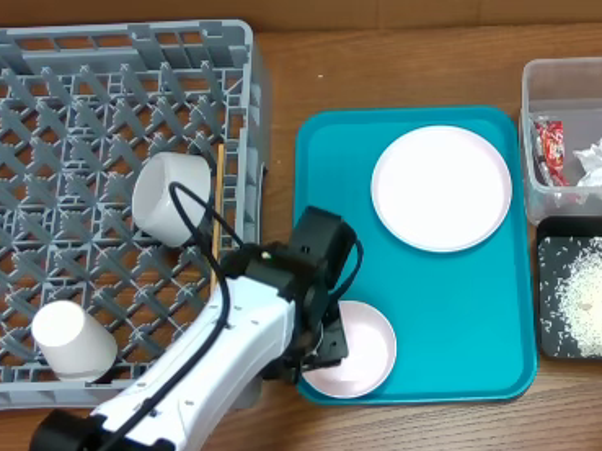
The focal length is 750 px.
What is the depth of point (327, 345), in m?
0.777
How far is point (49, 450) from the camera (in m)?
0.432
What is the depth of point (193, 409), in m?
0.475
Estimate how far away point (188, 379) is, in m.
0.492
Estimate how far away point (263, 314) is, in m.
0.560
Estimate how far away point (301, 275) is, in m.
0.604
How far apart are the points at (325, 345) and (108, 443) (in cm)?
34.2
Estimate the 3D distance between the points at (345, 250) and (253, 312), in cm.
17.4
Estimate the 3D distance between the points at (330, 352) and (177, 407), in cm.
31.2
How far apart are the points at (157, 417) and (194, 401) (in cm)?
2.7
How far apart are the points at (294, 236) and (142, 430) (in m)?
0.274
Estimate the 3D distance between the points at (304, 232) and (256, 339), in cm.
16.4
